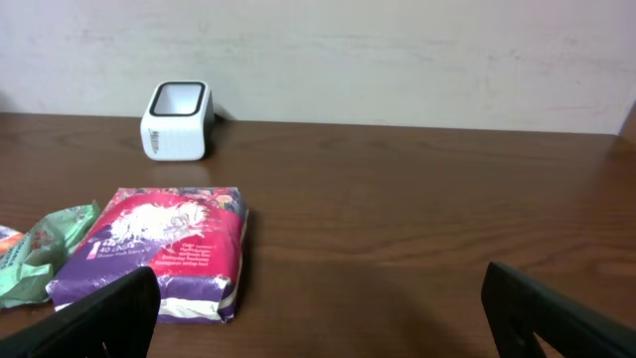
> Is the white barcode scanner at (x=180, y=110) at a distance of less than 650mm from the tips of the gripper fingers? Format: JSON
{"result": true}
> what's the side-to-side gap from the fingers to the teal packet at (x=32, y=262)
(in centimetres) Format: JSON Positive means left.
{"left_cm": 22.3}
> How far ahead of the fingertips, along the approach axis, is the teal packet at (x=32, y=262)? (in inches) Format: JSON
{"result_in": 5.0}
